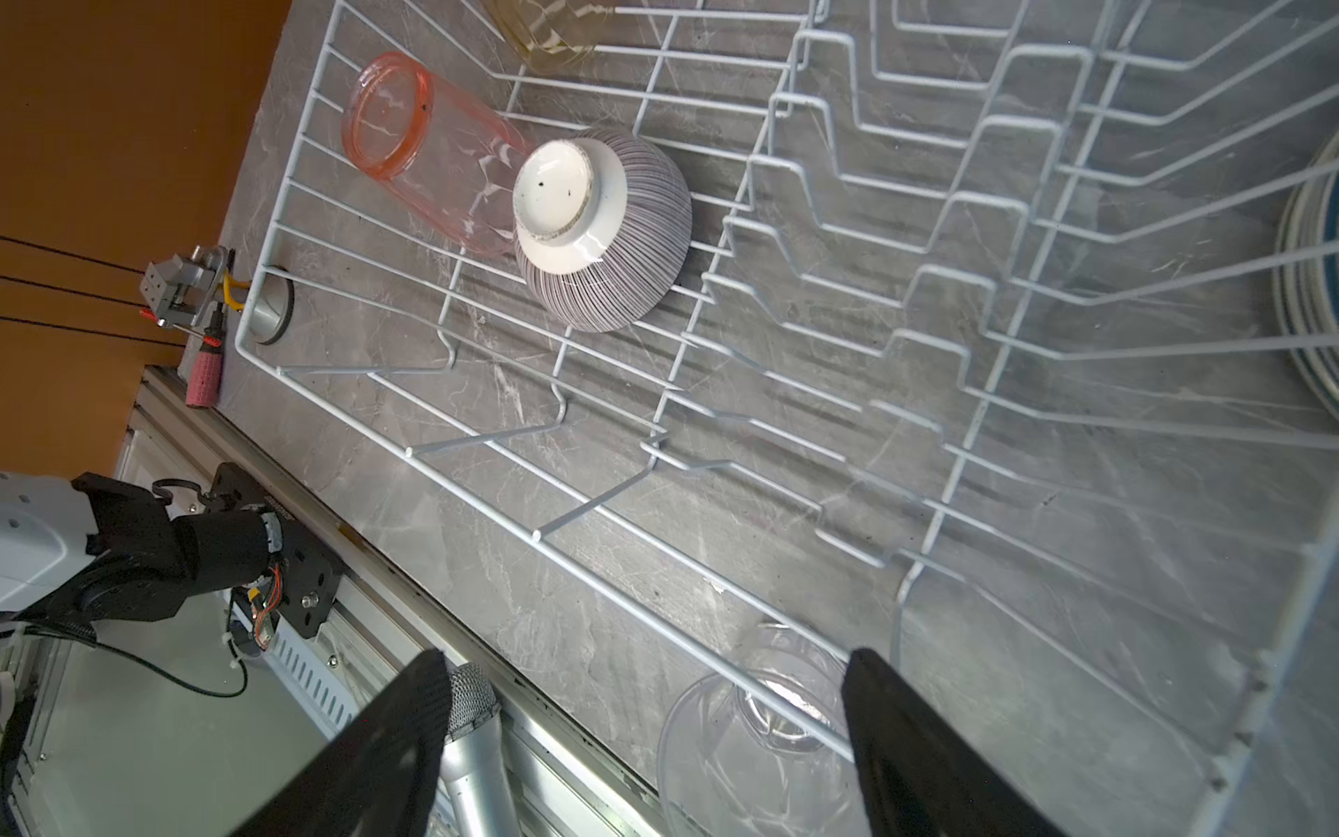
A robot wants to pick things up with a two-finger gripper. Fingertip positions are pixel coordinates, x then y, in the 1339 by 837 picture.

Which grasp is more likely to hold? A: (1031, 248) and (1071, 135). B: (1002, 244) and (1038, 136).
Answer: B

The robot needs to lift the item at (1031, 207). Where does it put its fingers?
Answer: [[1006, 248], [1013, 185]]

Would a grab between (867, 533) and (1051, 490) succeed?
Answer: Yes

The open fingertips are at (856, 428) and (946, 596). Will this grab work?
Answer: No

